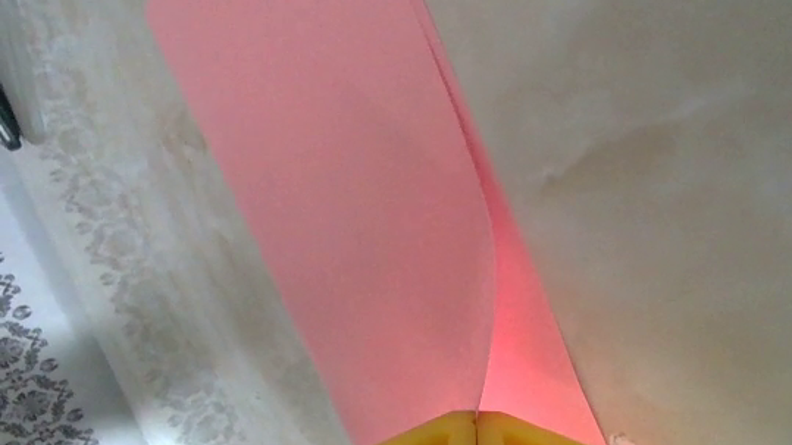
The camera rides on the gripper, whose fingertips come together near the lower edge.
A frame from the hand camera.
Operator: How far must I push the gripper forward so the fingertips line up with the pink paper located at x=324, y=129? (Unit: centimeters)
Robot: 4 cm
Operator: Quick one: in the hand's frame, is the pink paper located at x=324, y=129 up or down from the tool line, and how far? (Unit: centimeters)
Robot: 4 cm up
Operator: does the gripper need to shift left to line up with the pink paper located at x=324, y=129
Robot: yes
